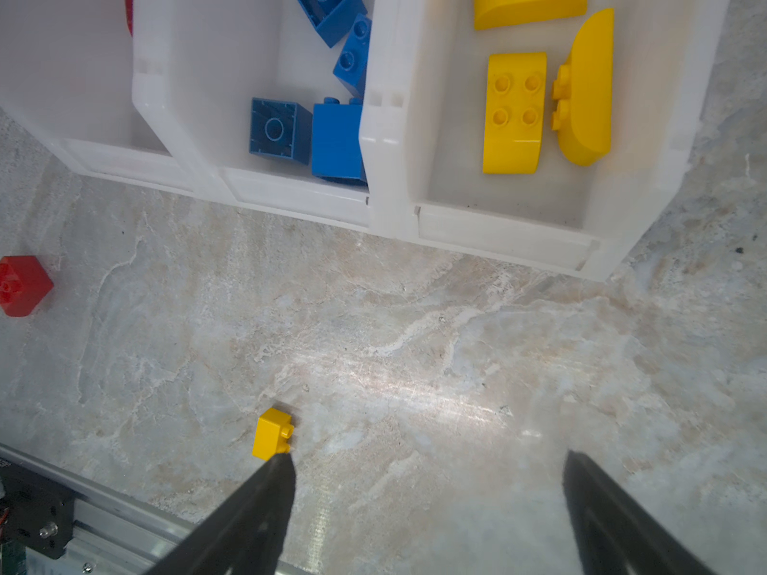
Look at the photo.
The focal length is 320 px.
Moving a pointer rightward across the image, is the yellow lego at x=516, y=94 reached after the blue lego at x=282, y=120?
Yes
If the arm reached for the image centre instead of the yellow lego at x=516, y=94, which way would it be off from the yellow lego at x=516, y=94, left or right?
Left
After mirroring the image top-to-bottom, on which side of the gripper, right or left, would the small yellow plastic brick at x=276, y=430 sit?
Left
